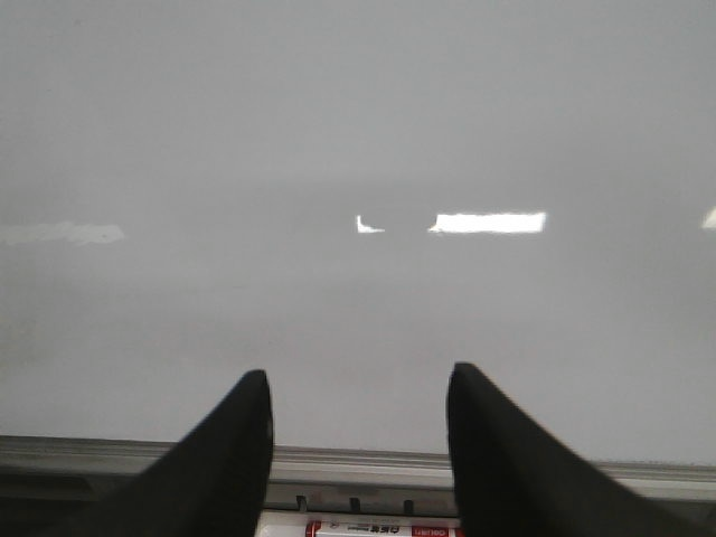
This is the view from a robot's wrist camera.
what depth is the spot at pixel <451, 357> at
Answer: 29.1 cm
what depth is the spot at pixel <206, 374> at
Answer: 30.6 cm
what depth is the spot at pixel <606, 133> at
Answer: 26.9 cm
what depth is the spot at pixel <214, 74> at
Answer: 28.4 cm
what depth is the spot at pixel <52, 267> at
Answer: 30.7 cm
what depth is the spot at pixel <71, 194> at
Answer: 30.0 cm
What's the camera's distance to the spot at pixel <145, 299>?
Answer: 30.3 cm
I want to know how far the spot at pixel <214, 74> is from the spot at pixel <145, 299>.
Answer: 12.7 cm
